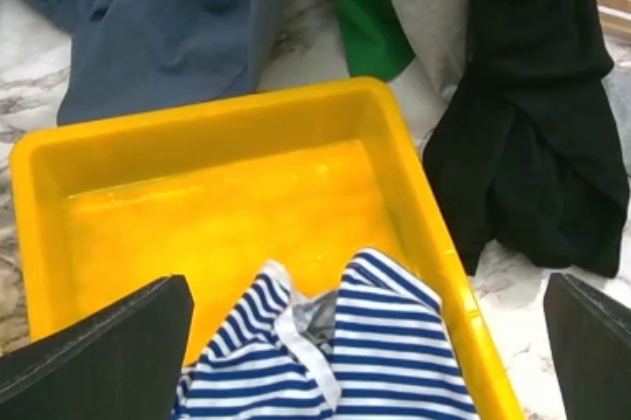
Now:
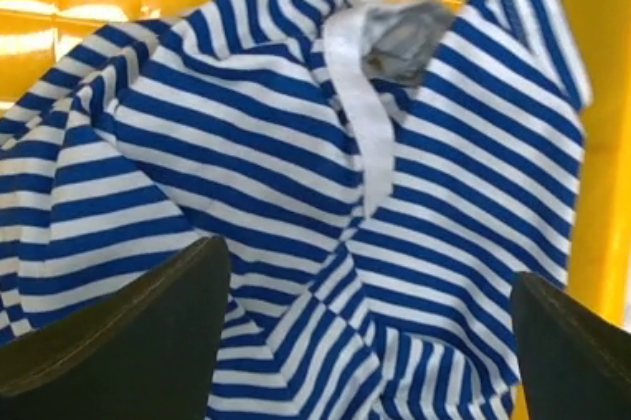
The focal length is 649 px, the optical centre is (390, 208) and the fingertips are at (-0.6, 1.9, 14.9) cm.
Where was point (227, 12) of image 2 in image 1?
[225, 335]
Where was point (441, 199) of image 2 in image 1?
[381, 389]
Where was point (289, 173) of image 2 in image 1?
[278, 395]
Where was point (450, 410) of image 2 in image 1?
out of view
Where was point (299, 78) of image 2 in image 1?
[267, 349]
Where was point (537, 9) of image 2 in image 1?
[382, 267]
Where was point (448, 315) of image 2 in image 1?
out of view
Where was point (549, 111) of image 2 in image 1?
[413, 313]
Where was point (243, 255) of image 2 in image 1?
out of view
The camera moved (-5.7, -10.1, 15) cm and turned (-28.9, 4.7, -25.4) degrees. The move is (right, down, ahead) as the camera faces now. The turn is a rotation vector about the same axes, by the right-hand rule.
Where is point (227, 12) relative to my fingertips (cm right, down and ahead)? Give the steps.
In image 1: (225, 335)
Lens distortion: small
Without the rotation = (225, 335) rotated by (28.9, -4.7, 25.4) degrees = (190, -97)
Shift in y = -97 - 12 = -109 px
Pixels from centre = -97 - 208 = -305 px
Depth = (focal length × move down - pixels from centre × move ahead) / shift = (649 × (-10.1) - (-305) × 15) / (-109) = (-6554.9 - (-4575)) / (-109) = -1979.9 / (-109) = 18.2 cm
Right of the camera = (x - centre x) × depth / focal length = (227 - 390) × 18.2 / 649 = -4.6 cm
Down from the camera = (y - centre y) × depth / focal length = (12 - 208) × 18.2 / 649 = -5.5 cm
Offset = (right, down, depth) - fingertips = (-4.6, -5.5, 18.2) - (-0.6, 1.9, 14.9) = (-4.0, -7.4, 3.3) cm
Between the fingers? no
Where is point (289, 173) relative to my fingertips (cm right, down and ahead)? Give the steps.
In image 1: (278, 395)
Lens distortion: small
Without the rotation = (278, 395) rotated by (28.9, -4.7, 25.4) degrees = (224, -10)
Shift in y = -10 - 173 = -183 px
Pixels from centre = -10 - 208 = -218 px
Depth = (focal length × move down - pixels from centre × move ahead) / shift = (649 × (-10.1) - (-218) × 15) / (-183) = (-6554.9 - (-3270)) / (-183) = -3284.9 / (-183) = 18.0 cm
Right of the camera = (x - centre x) × depth / focal length = (289 - 390) × 18.0 / 649 = -2.8 cm
Down from the camera = (y - centre y) × depth / focal length = (173 - 208) × 18.0 / 649 = -1.0 cm
Offset = (right, down, depth) - fingertips = (-2.8, -1.0, 18.0) - (-0.6, 1.9, 14.9) = (-2.2, -2.9, 3.1) cm
Between the fingers? no
